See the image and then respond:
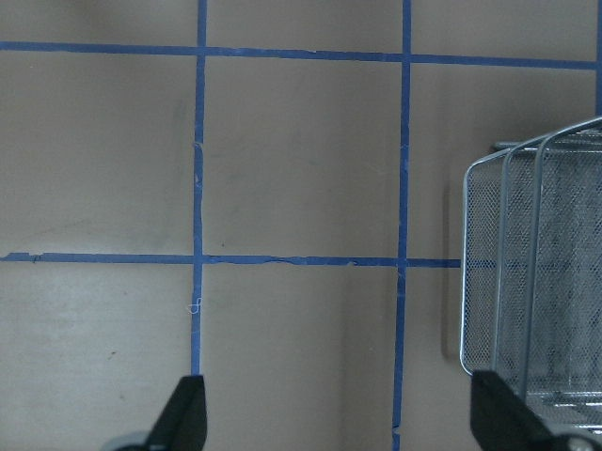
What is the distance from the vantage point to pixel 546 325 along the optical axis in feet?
1.658

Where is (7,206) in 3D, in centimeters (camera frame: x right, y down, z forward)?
(-33.5, -2.2, 49.5)

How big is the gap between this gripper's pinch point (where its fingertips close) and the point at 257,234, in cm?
35.6

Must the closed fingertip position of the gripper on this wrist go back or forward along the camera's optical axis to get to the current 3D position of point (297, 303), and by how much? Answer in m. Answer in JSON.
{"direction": "forward", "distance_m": 0.350}

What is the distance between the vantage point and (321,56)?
1.660ft

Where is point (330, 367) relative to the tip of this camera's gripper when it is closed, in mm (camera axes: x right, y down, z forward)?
(21, 109, 353)

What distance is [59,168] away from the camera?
1.630 feet

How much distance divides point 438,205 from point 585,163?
171 millimetres

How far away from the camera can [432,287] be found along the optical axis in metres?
0.517

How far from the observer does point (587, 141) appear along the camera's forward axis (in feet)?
1.613

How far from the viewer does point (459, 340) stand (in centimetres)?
51.0

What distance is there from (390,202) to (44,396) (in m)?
0.459

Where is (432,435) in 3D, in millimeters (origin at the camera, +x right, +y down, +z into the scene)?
(154, 250, 520)

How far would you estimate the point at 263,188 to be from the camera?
1.661 feet

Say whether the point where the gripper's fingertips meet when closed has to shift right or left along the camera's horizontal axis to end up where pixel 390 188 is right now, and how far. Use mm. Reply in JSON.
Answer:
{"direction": "right", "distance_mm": 91}

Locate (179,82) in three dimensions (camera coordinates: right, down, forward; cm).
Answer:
(-14.1, -16.4, 50.0)

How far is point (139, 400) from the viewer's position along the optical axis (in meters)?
0.506

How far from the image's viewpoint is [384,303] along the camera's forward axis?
0.515 m

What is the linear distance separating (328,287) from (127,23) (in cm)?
38.1

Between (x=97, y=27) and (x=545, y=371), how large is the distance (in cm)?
64.9

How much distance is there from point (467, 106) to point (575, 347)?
1.008ft

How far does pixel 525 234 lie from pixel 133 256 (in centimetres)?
45.3
